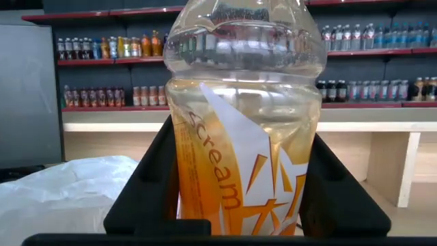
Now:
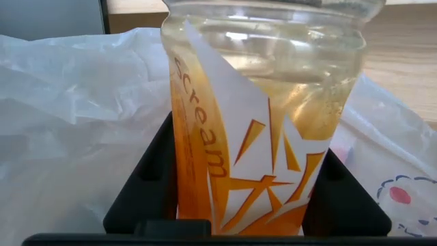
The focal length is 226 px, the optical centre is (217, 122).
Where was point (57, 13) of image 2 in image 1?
[40, 137]
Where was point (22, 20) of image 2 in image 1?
[18, 142]
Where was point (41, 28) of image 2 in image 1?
[29, 145]
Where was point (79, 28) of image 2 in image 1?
[52, 144]
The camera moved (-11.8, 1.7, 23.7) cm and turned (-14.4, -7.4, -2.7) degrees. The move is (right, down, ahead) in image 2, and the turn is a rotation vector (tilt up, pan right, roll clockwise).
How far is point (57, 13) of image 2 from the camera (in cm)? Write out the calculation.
Same point in image 1: (40, 137)
Lens distortion: small
Without the rotation = (40, 137) rotated by (14.4, 7.4, 2.7) degrees = (81, 74)
Parallax in y = 74 - 13 = 61 px
Pixels from centre = 74 - 122 = -48 px
Depth = (focal length × move down - pixels from centre × move ahead) / parallax = (226 × 1.7 - (-48) × 23.7) / 61 = (384.2 - (-1137.6)) / 61 = 1521.8 / 61 = 24.9 cm
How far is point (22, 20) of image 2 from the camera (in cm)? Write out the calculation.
Same point in image 1: (18, 142)
Lens distortion: small
Without the rotation = (18, 142) rotated by (14.4, 7.4, 2.7) degrees = (63, 78)
Parallax in y = 78 - 20 = 58 px
Pixels from centre = 78 - 122 = -44 px
Depth = (focal length × move down - pixels from centre × move ahead) / parallax = (226 × 1.7 - (-44) × 23.7) / 58 = (384.2 - (-1042.8)) / 58 = 1427 / 58 = 24.6 cm
